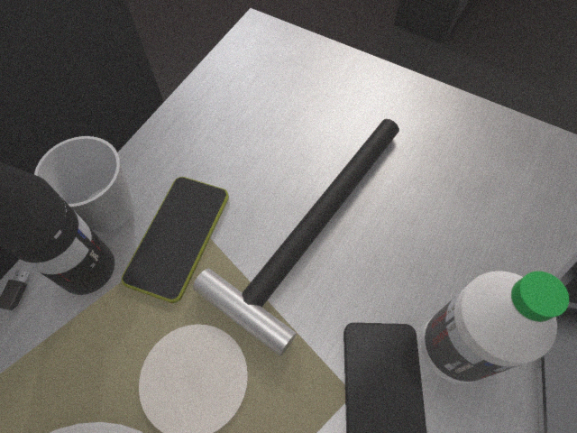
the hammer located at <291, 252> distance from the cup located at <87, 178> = 0.24 m
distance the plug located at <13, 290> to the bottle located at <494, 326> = 0.45 m
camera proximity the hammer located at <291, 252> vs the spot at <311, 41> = the hammer located at <291, 252>
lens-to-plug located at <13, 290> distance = 0.45 m
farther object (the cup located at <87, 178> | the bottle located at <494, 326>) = the cup
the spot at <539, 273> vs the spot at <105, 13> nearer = the spot at <539, 273>
